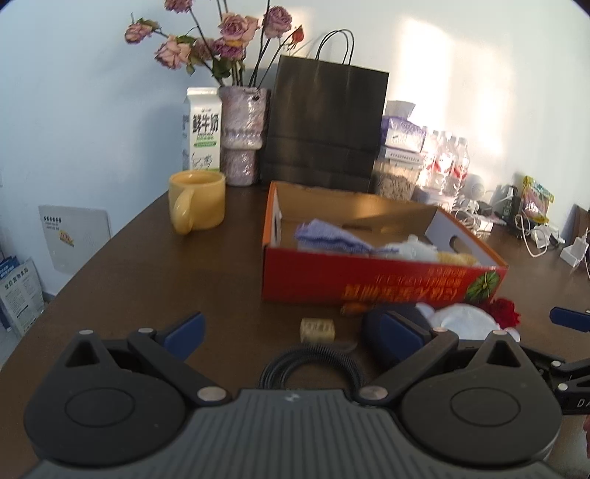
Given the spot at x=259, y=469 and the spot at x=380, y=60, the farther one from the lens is the spot at x=380, y=60.
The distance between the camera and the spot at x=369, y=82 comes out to 52.1 cm.
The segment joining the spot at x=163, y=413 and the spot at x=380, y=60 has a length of 79.5 cm.
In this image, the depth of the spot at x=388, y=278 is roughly 28.3 cm.
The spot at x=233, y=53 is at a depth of 43.9 cm.
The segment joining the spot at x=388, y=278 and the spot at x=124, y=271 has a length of 32.1 cm.
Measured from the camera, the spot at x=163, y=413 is 4.7 cm away.
